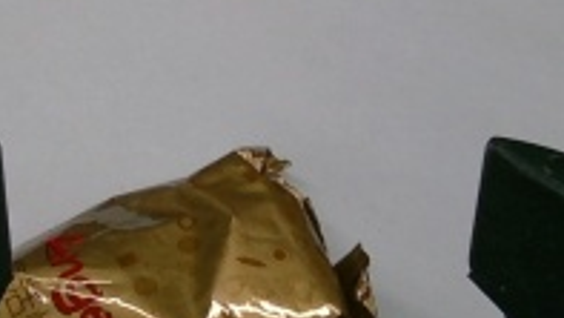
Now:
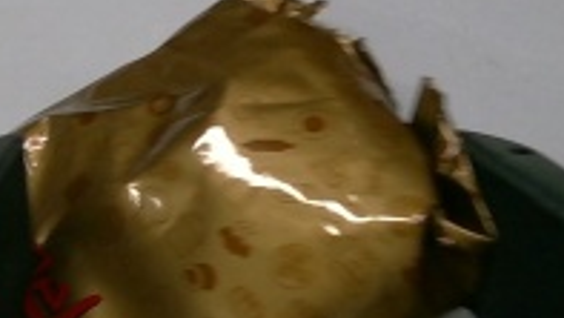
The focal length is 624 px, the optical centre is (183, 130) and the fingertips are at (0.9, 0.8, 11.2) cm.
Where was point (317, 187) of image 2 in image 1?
[277, 293]
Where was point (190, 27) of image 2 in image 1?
[206, 170]
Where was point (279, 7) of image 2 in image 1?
[263, 165]
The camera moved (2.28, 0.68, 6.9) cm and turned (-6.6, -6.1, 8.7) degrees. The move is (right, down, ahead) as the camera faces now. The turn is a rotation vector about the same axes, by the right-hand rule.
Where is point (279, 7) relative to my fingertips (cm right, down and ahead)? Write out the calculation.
In image 1: (263, 165)
Lens distortion: small
Corrected for the turn = (263, 165) rotated by (6.6, 6.1, -8.7) degrees = (331, 75)
Shift in y = 75 - 7 = 68 px
Pixels from centre = 75 - 130 = -55 px
Depth = (focal length * move down - pixels from centre * move ahead) / shift = (624 * 0.68 - (-55) * 6.9) / 68 = (424.32 - (-379.5)) / 68 = 803.82 / 68 = 11.8 cm
Right of the camera = (x - centre x) * depth / focal length = (279 - 183) * 11.8 / 624 = 1.8 cm
Down from the camera = (y - centre y) * depth / focal length = (7 - 130) * 11.8 / 624 = -2.3 cm
Offset = (right, down, depth) - fingertips = (1.8, -2.3, 11.8) - (0.9, 0.8, 11.2) = (0.9, -3.1, 0.6) cm
Is that point where the fingertips would close? no
